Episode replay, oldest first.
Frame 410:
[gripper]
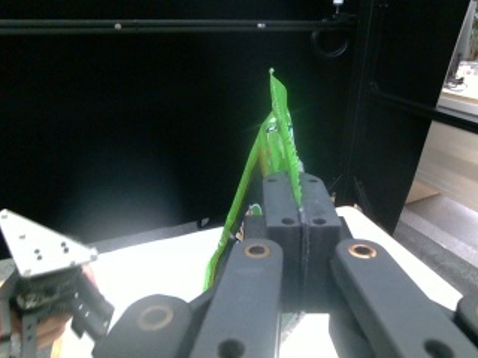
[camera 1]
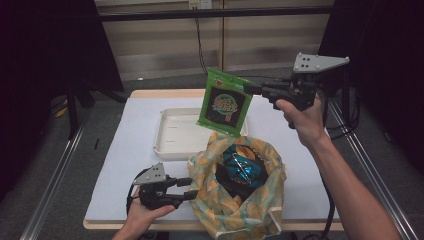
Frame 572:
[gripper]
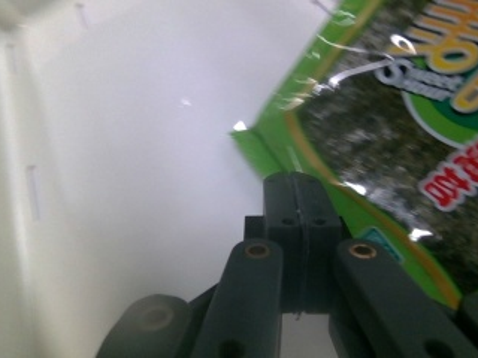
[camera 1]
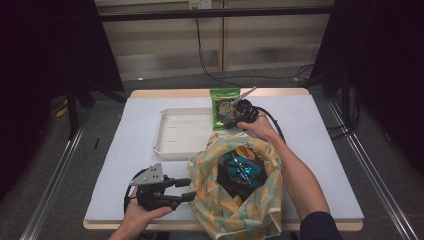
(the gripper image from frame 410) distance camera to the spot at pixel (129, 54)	4 feet
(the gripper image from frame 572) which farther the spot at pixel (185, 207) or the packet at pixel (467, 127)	the spot at pixel (185, 207)
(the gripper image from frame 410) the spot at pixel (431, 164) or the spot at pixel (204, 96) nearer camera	the spot at pixel (204, 96)
